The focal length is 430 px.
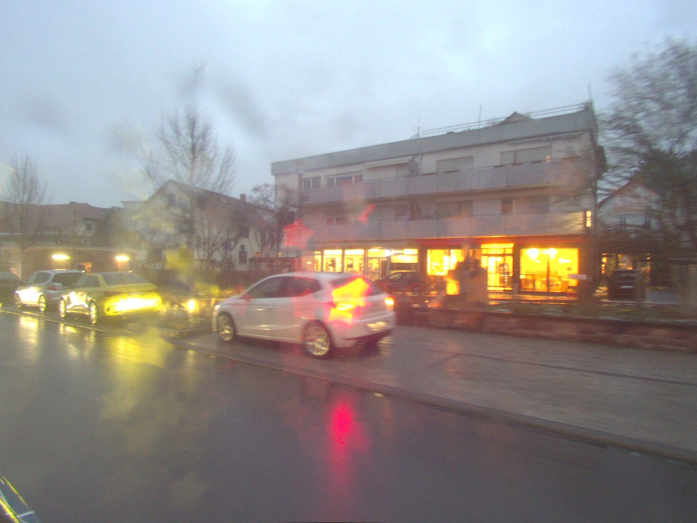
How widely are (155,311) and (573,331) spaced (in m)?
10.8

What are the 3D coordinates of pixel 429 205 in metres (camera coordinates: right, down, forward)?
(5.42, -3.66, 29.41)

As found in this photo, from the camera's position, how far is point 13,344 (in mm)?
8727

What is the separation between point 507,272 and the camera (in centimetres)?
2677

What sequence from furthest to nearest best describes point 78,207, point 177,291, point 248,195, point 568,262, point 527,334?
point 78,207, point 568,262, point 177,291, point 248,195, point 527,334

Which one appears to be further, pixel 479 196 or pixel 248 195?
pixel 479 196

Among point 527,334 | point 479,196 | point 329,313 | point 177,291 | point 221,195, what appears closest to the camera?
point 329,313

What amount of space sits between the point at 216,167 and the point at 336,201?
21155mm

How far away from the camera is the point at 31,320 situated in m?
13.5

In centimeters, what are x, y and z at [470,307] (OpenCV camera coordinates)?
(327, 118, 1179)

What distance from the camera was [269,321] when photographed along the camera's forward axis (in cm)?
792

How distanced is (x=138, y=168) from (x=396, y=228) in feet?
67.1

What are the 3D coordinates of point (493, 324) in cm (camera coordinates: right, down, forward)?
(314, 131, 950)

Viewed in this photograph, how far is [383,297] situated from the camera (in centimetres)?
775

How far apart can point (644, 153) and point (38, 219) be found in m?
22.8

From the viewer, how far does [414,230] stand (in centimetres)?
2835

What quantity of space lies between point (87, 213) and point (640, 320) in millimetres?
66219

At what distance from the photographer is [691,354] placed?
7327mm

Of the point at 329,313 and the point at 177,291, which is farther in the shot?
the point at 177,291

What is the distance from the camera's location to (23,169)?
19.6 m

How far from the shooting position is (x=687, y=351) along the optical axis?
24.3 ft

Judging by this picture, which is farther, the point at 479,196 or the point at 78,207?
the point at 78,207

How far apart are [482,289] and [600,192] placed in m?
3.63
